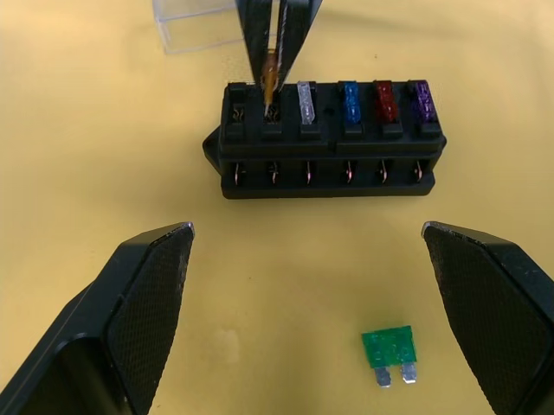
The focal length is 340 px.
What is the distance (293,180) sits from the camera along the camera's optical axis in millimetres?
151

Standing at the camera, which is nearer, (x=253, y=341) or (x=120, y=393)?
(x=120, y=393)

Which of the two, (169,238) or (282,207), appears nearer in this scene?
(169,238)

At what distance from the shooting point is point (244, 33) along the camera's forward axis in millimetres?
116

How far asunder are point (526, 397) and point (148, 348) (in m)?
0.073

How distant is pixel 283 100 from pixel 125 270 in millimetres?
103

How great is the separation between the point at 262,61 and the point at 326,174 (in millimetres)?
54

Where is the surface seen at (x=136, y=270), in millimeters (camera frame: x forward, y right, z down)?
(67, -27, 13)

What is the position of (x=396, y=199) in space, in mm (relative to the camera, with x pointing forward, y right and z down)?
(162, 58, -3)

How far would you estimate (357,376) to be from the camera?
123mm

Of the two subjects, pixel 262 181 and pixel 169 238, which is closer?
pixel 169 238

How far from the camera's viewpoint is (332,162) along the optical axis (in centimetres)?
14.3

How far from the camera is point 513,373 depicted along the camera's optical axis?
64 millimetres

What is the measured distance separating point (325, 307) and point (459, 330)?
0.059 m

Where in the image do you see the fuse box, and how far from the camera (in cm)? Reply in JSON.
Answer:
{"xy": [326, 139], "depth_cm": 13.8}

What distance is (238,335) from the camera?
0.430ft

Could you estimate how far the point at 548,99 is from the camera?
18.9 centimetres

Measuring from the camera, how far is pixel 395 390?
11.9 cm
